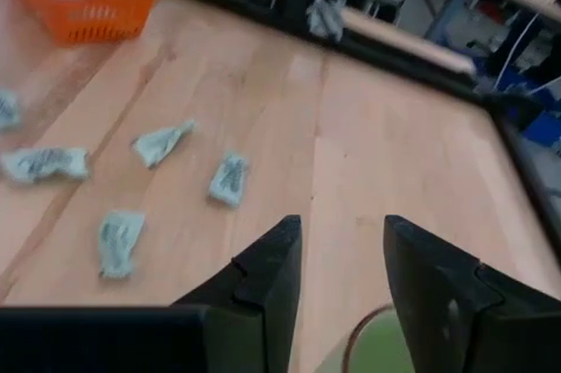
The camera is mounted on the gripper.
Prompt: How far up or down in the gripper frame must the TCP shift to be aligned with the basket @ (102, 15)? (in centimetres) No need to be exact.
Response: Up by 7 centimetres.

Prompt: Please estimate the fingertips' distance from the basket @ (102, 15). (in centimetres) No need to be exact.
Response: ~39 centimetres.

